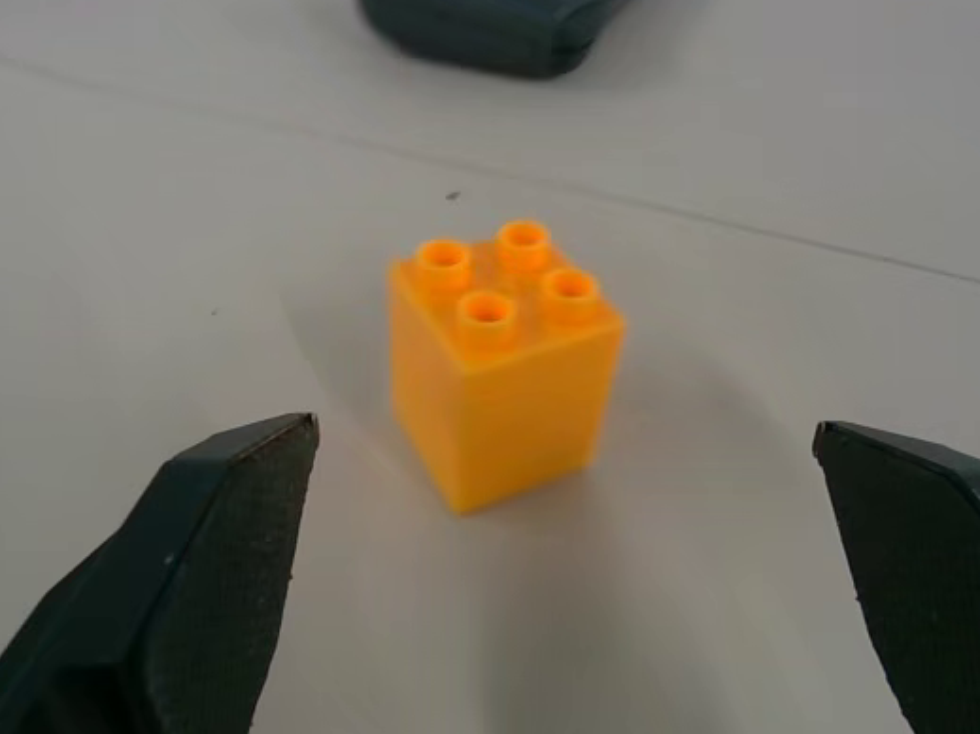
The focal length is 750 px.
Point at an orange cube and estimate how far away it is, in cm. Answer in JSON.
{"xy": [506, 334], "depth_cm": 12.7}
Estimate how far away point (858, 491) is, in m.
0.092
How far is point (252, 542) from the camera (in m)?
0.076
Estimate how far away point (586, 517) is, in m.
0.142
